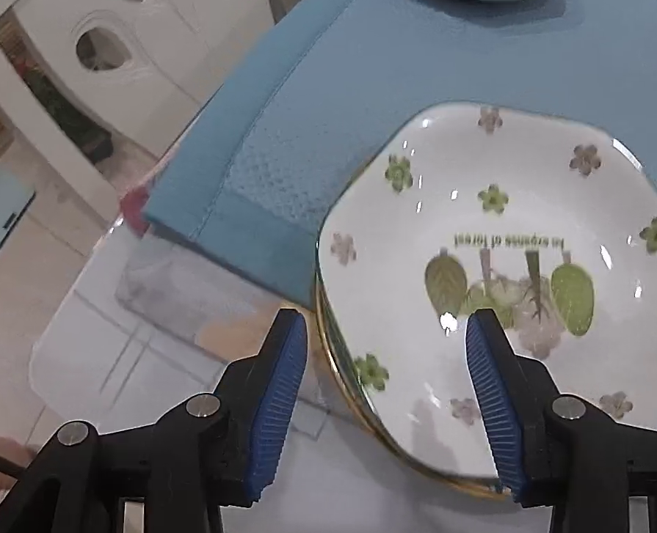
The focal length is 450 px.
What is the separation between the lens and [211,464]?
73 mm

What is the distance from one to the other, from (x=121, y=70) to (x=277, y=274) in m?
0.222

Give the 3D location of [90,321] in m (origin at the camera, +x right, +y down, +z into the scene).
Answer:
(-0.136, 0.035, 0.231)

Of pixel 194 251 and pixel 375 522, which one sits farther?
pixel 194 251

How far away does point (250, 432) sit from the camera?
0.081 meters

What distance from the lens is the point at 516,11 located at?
0.316 meters

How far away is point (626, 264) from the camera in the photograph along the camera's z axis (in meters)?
0.198

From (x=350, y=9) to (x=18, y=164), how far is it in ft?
4.373

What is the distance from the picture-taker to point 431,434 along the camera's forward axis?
0.167 meters

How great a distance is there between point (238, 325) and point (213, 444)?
148 mm

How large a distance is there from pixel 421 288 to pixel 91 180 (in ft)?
0.807

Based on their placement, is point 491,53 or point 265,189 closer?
point 265,189

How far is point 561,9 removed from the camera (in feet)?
1.053

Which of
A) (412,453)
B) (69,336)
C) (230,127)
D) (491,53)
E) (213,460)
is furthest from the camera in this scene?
(491,53)

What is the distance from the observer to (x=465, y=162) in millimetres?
221

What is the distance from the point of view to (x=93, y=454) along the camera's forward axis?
0.070m

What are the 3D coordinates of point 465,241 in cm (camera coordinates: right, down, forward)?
(6.8, -1.2, 21.7)

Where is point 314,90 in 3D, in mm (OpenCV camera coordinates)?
(-11, -113, 276)

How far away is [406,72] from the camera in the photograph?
284mm

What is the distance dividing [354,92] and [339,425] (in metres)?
0.201

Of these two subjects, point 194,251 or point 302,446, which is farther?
point 194,251

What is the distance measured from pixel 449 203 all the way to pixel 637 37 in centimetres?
30.3

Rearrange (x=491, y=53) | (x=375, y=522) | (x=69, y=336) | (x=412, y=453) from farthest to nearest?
(x=491, y=53) > (x=69, y=336) > (x=375, y=522) > (x=412, y=453)
